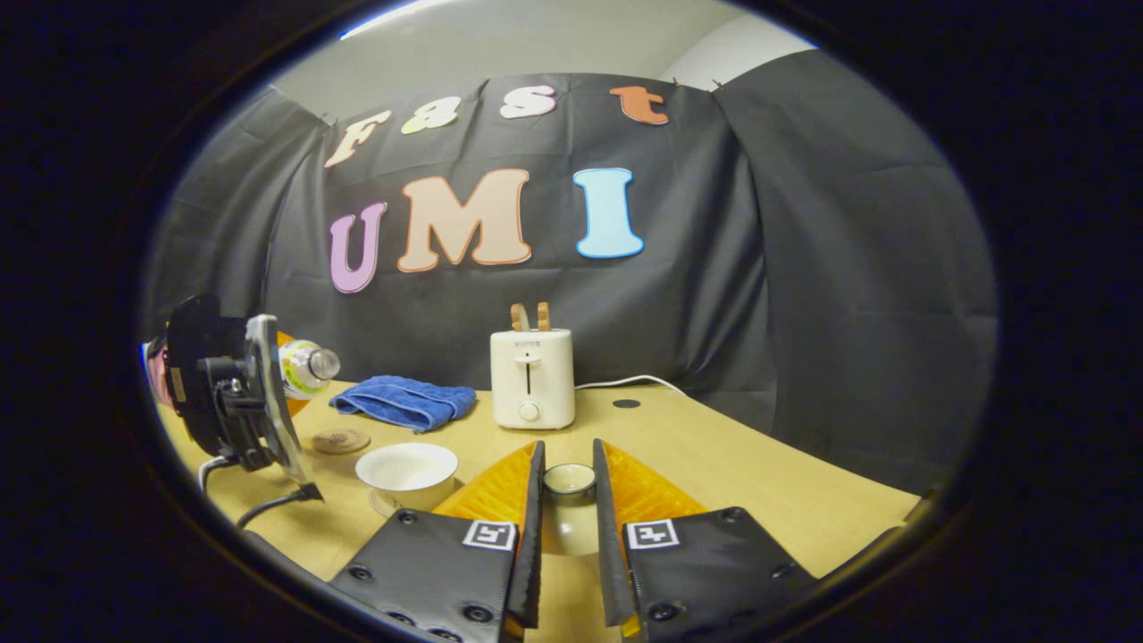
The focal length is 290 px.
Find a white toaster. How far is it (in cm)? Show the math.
Location: (532, 378)
Endpoints: (490, 370), (573, 365)
Size in pixels = √((573 − 490)² + (370 − 365)²) = 83 px
Actual size ≈ 13.3 cm
Depth = focal length × actual size ÷ size in pixels = 290 × 13.3 ÷ 83 = 46.5 cm
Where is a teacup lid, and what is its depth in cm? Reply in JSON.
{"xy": [569, 482], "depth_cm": 11.5}
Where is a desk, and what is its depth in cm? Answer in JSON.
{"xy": [714, 455], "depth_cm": 29.8}
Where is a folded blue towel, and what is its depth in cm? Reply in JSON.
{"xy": [402, 402], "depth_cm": 43.0}
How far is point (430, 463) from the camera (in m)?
0.206
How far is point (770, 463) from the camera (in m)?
0.244
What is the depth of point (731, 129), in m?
0.691
